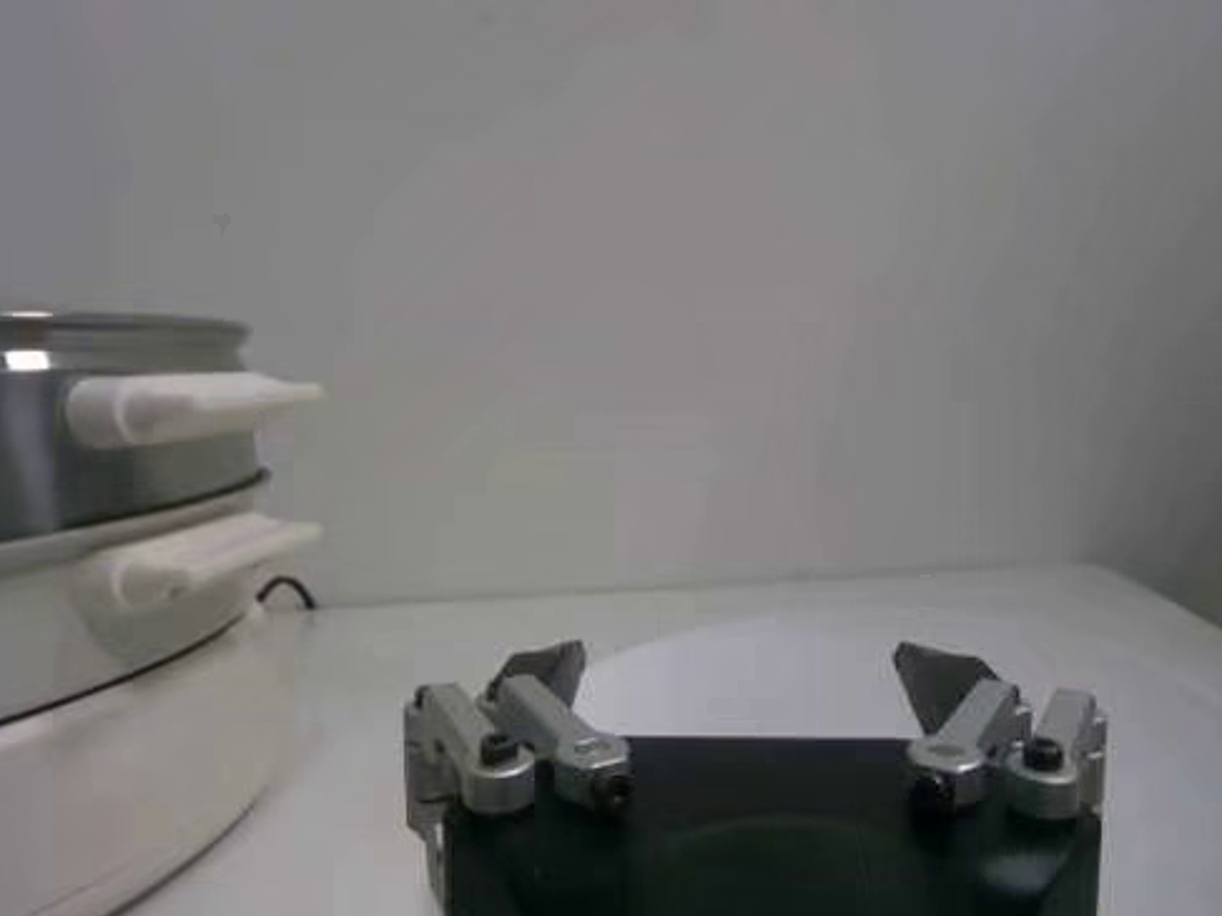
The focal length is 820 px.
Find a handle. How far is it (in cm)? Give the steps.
Location: (189, 405)
Opposite edges: (193, 375), (196, 438)
Size in pixels = √((196 - 193)² + (438 - 375)²) = 63 px
Real size ≈ 2.3 cm
Distance from the camera = focal length × real size / size in pixels = 820 × 2.3 / 63 = 29.9 cm
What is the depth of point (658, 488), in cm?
67.8
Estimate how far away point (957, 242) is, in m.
0.650
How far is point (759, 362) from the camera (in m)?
0.663
